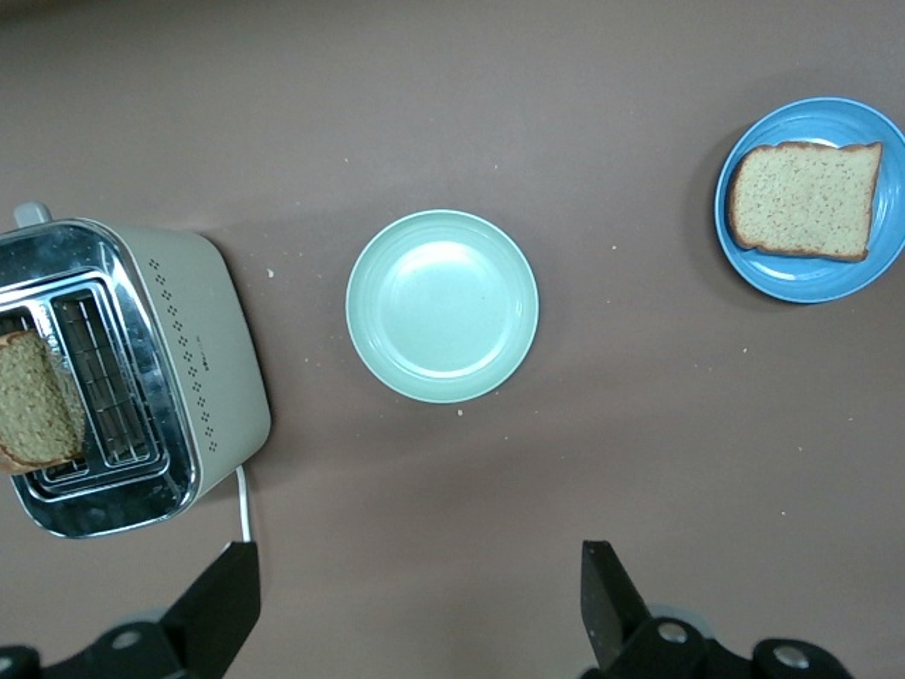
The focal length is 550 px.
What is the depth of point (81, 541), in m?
0.639
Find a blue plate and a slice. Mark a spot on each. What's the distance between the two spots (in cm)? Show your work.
Blue plate: at (830, 120), depth: about 53.7 cm
Slice: at (799, 194), depth: about 53.6 cm
Difference across the image: about 7.9 cm
Depth difference = 53.7 - 53.6 = 0.1 cm
Straight-line distance = sqrt(difference across the image^2 + depth difference^2) = sqrt(7.9^2 + 0.1^2) = 7.9 cm
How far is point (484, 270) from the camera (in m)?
0.573
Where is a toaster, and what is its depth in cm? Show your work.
Pixel: (136, 310)
Opposite edges: (122, 225), (147, 524)
Span in the image = sqrt((147 - 122)^2 + (524 - 225)^2) = 300 px
Physical span: about 24.0 cm
Depth = focal length * physical span / span in the image = 550 * 24.0 / 300 = 44.0 cm
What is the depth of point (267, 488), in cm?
62.3
